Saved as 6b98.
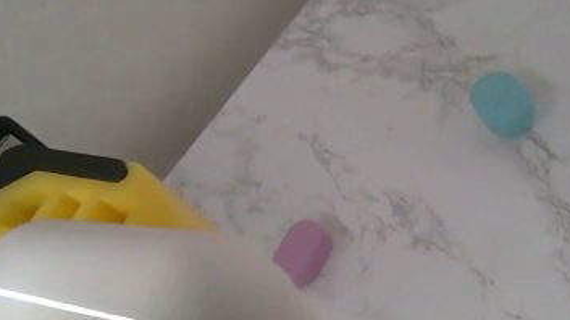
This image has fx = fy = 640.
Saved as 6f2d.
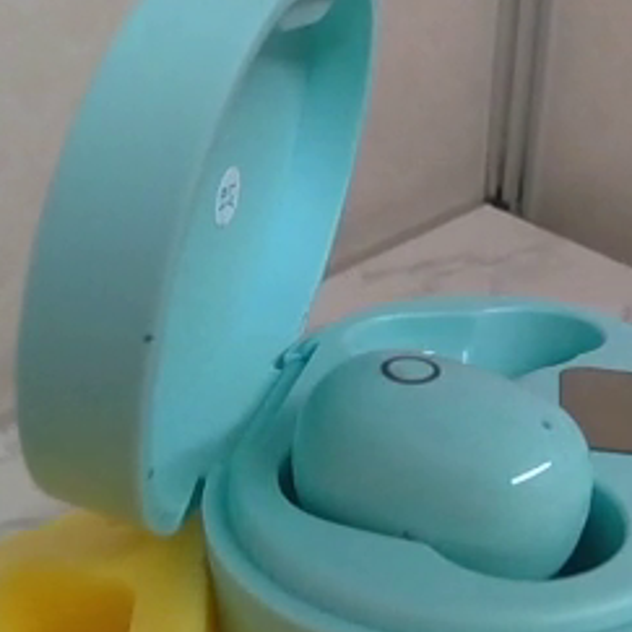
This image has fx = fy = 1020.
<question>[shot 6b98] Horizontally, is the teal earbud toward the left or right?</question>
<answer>right</answer>
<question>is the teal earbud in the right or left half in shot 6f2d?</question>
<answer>right</answer>
